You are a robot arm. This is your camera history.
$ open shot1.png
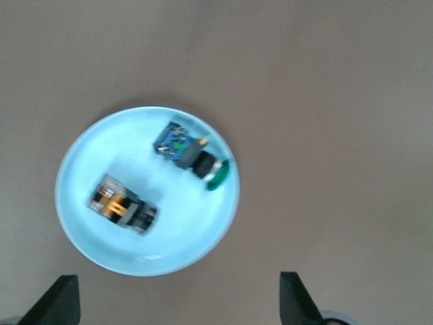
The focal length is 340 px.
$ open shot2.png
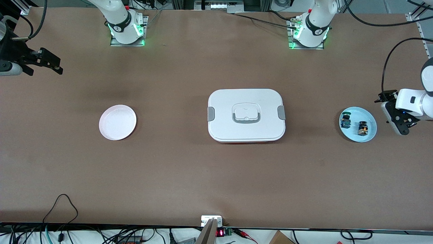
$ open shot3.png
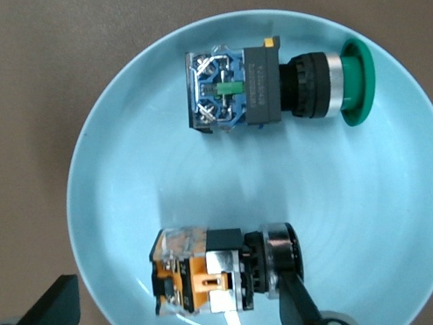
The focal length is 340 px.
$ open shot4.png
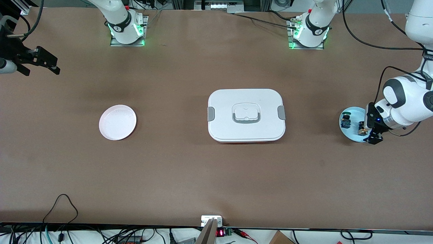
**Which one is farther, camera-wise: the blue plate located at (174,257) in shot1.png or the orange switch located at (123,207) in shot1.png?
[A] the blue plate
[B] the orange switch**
A

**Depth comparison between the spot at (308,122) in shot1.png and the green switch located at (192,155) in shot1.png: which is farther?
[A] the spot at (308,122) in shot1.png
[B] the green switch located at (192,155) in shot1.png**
A

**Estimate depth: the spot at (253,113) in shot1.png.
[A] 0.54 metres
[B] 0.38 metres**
B

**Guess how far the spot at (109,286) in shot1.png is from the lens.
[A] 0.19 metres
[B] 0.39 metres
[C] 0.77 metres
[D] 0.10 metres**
B

